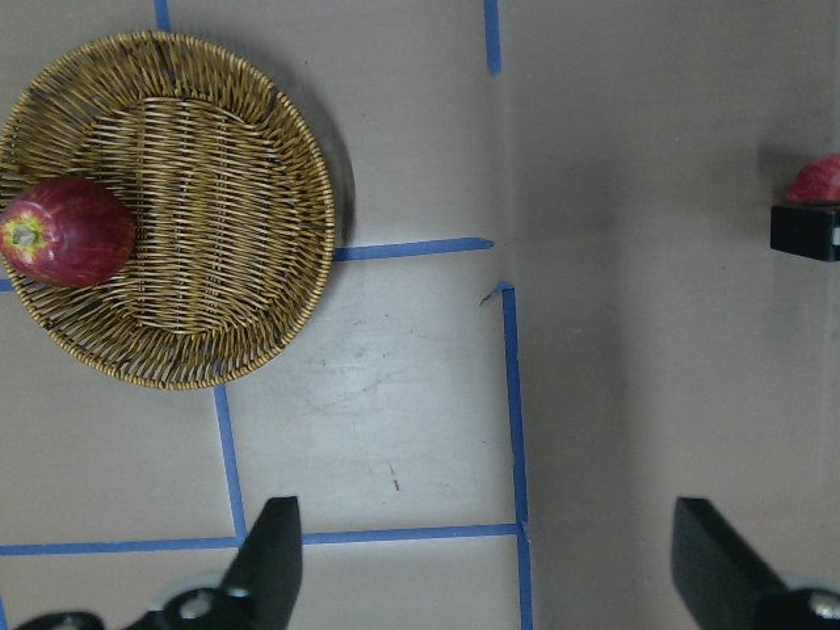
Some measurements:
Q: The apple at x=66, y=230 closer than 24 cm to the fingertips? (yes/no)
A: No.
